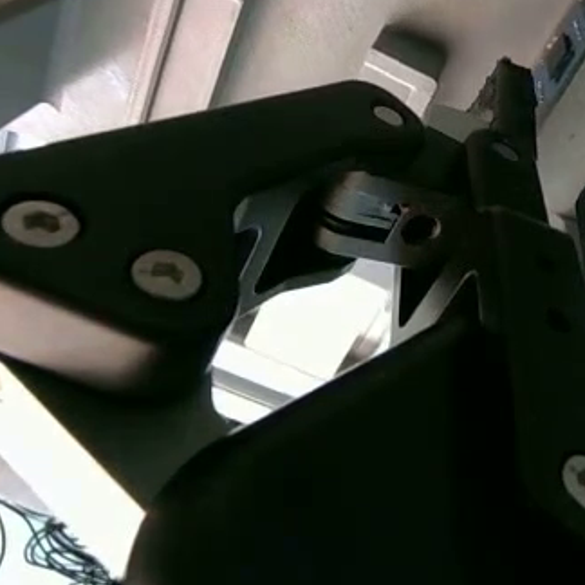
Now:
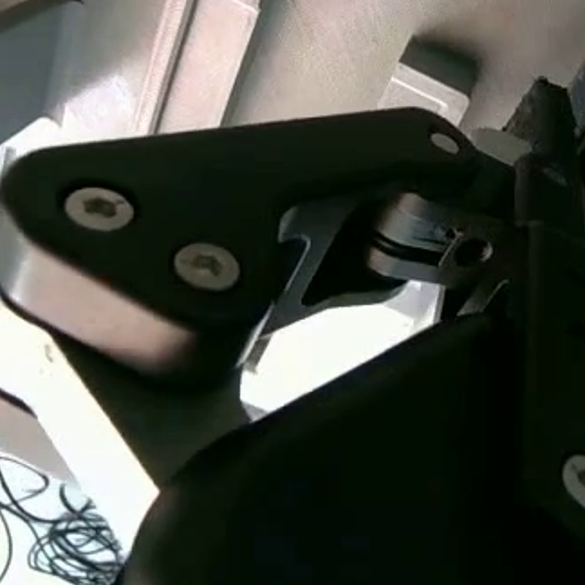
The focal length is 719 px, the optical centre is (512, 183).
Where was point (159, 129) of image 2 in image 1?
[150, 113]
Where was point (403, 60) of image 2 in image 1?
[376, 46]
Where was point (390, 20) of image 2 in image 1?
[364, 10]
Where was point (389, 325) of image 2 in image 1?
[368, 299]
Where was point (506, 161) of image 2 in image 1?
[456, 137]
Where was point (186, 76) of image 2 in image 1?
[176, 62]
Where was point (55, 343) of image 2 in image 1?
moved
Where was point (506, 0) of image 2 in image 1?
out of view
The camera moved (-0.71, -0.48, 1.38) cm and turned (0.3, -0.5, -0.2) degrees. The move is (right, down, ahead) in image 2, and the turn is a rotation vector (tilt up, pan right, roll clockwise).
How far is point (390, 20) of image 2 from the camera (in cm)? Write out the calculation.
Same point in image 1: (364, 10)
Lens distortion: small
With the camera's turn undone = (364, 10) rotated by (-0.3, 0.5, 0.2) degrees = (371, 14)
Disparity in x = 371 - 390 = -19 px
Pixels from centre = 371 - 512 = -141 px
Depth = (focal length · move right - pixels from centre · move ahead) / disparity = (719 · (-0.71) - (-141) · 1.38) / (-19) = (-510.49 - (-194.58)) / (-19) = -315.91 / (-19) = 16.6 cm
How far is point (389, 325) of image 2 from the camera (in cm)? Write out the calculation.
Same point in image 1: (368, 299)
Lens distortion: small
With the camera's turn undone = (368, 299) rotated by (-0.3, 0.5, 0.2) degrees = (374, 302)
Disparity in y = 302 - 325 = -23 px
Pixels from centre = 302 - 183 = 119 px
Depth = (focal length · move down - pixels from centre · move ahead) / disparity = (719 · (-0.48) - 119 · 1.38) / (-23) = (-345.12 - 164.22) / (-23) = -509.34 / (-23) = 22.1 cm
